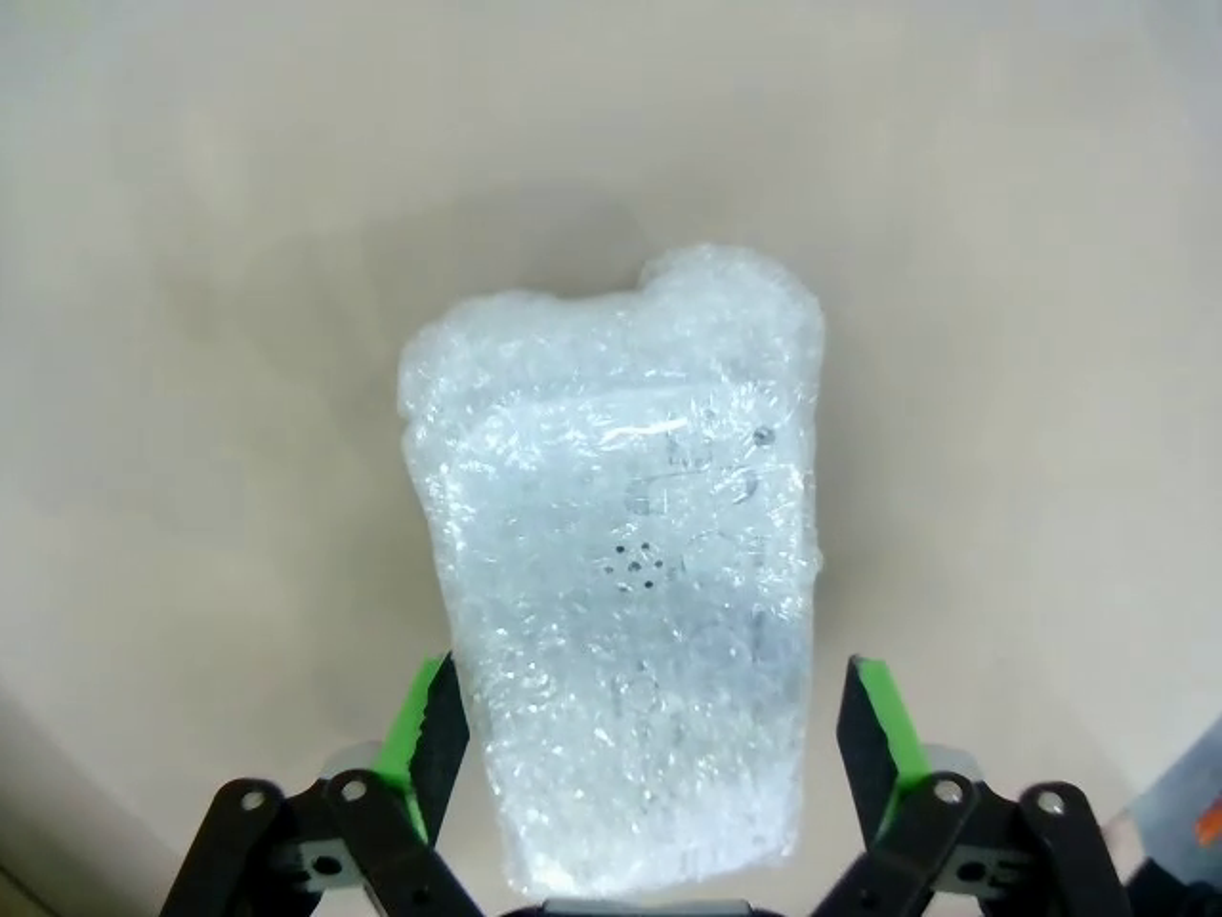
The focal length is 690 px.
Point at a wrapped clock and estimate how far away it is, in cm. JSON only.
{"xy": [621, 575], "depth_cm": 13.3}
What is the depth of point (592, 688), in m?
0.141
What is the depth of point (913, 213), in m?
0.167
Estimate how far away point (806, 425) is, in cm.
13.1
